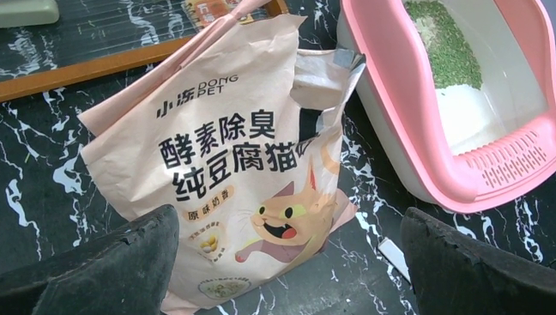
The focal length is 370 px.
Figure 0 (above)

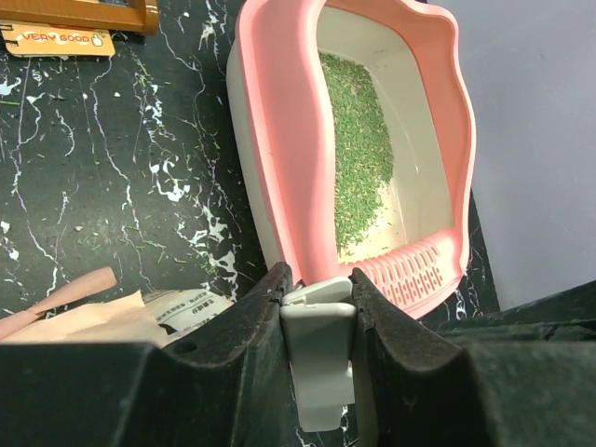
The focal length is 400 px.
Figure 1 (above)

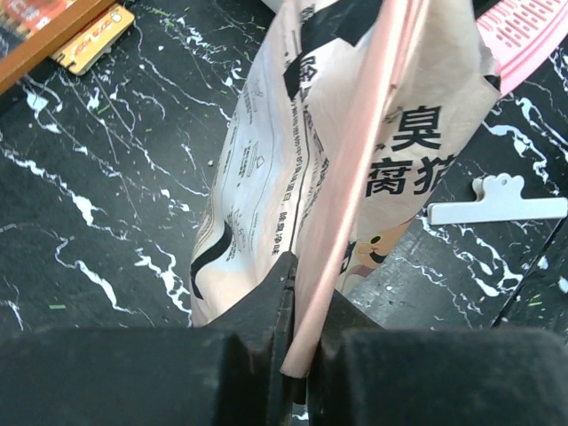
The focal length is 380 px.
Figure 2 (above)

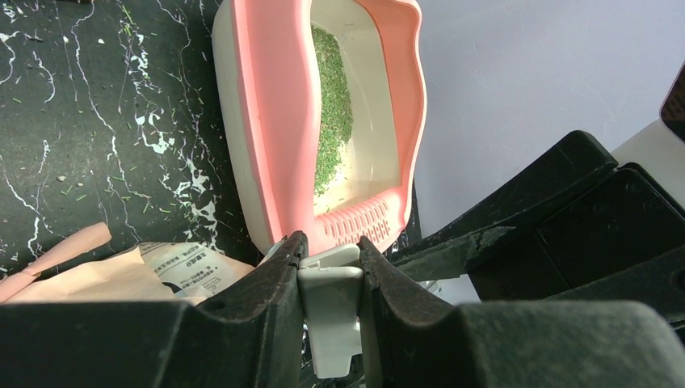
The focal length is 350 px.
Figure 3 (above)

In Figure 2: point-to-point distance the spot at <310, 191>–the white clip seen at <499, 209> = 285 millimetres
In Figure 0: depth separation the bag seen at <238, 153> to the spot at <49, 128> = 117 millimetres
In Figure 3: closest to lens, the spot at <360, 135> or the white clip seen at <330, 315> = The white clip seen at <330, 315>
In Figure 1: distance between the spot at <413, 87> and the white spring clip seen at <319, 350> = 501 millimetres
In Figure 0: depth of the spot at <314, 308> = 444 millimetres
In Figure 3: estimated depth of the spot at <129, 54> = 329 millimetres
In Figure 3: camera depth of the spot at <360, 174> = 580 millimetres
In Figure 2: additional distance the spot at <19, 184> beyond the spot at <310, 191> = 179 millimetres
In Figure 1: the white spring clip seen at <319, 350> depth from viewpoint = 100 millimetres
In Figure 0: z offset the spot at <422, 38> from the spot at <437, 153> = 181 millimetres
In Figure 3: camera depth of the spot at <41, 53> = 278 millimetres
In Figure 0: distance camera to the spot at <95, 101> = 448 millimetres
